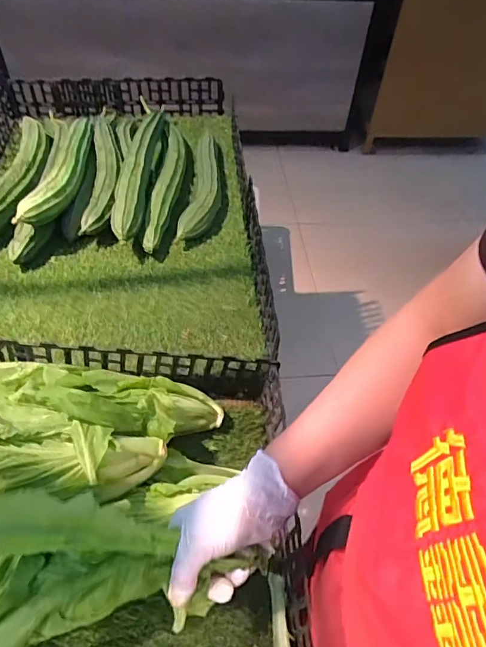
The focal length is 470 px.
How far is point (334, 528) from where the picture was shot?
0.398 meters

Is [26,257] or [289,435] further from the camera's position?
[26,257]

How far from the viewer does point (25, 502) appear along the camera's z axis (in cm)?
38.4

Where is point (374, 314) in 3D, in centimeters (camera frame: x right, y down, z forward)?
(47.1, -3.1, 170.1)

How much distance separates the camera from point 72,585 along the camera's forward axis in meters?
0.372

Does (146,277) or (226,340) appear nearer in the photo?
(226,340)

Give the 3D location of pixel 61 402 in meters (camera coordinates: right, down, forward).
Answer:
(-0.186, 0.081, 0.482)

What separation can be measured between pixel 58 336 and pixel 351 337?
1138 mm

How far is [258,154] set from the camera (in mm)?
1990

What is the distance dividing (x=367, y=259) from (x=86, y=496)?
183.7cm

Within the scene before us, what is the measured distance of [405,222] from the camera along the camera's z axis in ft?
6.479

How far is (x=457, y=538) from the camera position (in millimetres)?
200

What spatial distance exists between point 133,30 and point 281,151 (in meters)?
0.894

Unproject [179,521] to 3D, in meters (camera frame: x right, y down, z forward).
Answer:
(-0.056, 0.176, 0.416)

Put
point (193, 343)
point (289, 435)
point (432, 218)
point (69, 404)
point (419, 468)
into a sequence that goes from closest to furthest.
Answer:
1. point (419, 468)
2. point (289, 435)
3. point (69, 404)
4. point (193, 343)
5. point (432, 218)

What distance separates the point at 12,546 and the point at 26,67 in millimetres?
1515

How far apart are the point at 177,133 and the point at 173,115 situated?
71mm

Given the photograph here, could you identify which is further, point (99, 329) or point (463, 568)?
point (99, 329)

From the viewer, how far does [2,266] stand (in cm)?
72.4

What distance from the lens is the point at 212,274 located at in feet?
2.465

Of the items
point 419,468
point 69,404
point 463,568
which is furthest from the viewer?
point 69,404

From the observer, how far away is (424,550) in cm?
21.6

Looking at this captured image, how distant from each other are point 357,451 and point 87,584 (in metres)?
0.242
